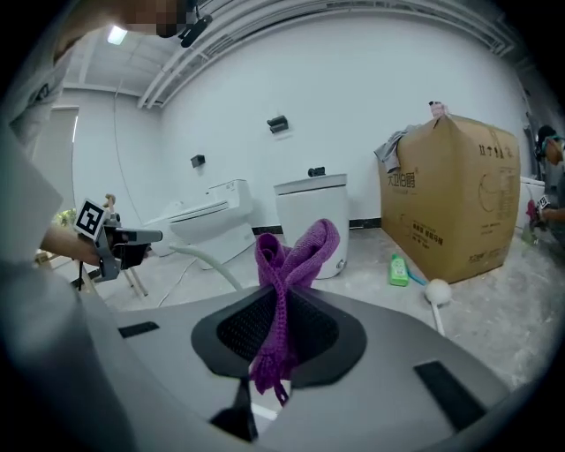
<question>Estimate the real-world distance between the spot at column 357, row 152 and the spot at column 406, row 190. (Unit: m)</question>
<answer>0.574 meters</answer>
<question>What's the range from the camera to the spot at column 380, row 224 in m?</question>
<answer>1.042 meters</answer>
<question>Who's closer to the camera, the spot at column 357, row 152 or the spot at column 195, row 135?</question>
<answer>the spot at column 357, row 152</answer>
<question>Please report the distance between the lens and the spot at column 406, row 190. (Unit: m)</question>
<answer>0.547 meters</answer>
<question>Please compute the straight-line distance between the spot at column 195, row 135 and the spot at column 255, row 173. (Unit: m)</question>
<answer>1.093 meters</answer>
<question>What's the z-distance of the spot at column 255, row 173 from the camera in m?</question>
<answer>1.285 meters</answer>
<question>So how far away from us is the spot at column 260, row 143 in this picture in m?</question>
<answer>1.172 meters</answer>
